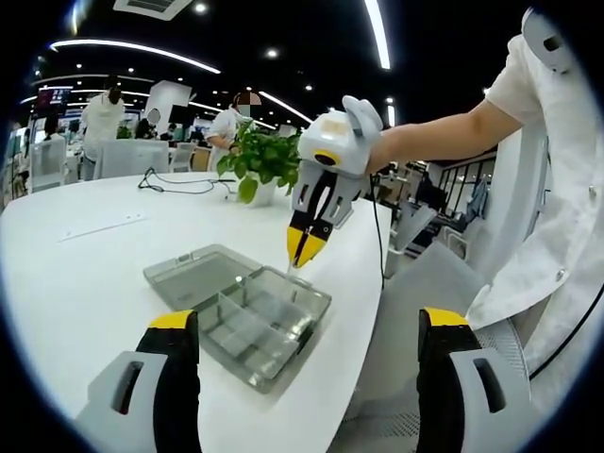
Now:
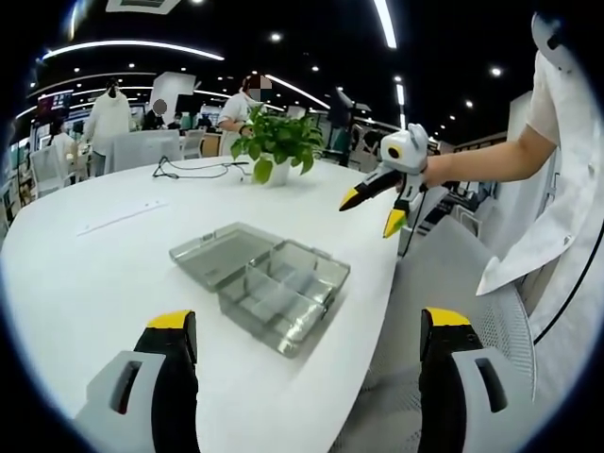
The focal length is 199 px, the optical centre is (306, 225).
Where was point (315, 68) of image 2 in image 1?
[309, 87]
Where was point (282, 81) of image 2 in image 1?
[275, 99]
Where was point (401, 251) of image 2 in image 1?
[387, 274]
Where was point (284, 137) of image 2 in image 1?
[270, 156]
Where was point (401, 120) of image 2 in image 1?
hidden
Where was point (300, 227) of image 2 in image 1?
[281, 252]
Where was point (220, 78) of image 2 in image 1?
[215, 92]
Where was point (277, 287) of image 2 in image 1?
[251, 319]
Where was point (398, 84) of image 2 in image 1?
[390, 105]
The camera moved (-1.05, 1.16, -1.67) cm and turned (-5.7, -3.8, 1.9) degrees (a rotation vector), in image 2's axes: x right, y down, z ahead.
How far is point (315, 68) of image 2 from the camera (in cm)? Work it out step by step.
Same point in image 1: (309, 87)
Lens distortion: too large to triangulate
Depth by eye ≈ 359.1 cm
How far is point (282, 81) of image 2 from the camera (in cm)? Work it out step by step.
Same point in image 1: (275, 99)
Lens distortion: too large to triangulate
Depth by eye ≈ 439.7 cm
